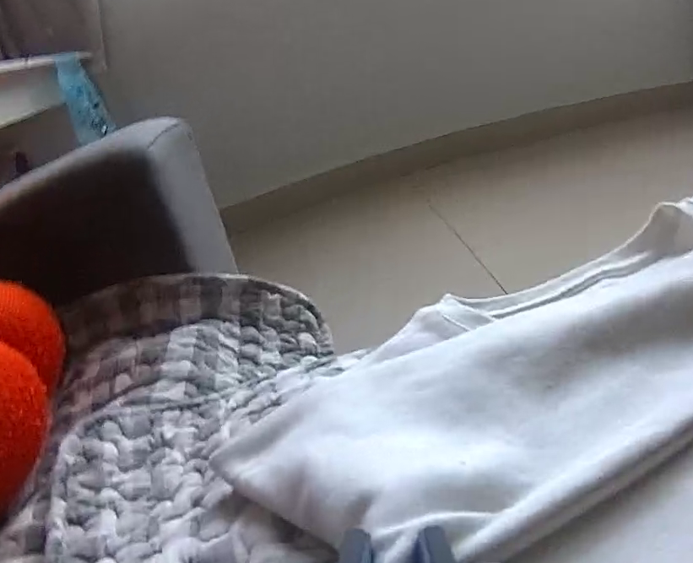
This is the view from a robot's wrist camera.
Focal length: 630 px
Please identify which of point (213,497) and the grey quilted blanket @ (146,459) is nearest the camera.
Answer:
point (213,497)
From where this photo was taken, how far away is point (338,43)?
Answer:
182.9 centimeters
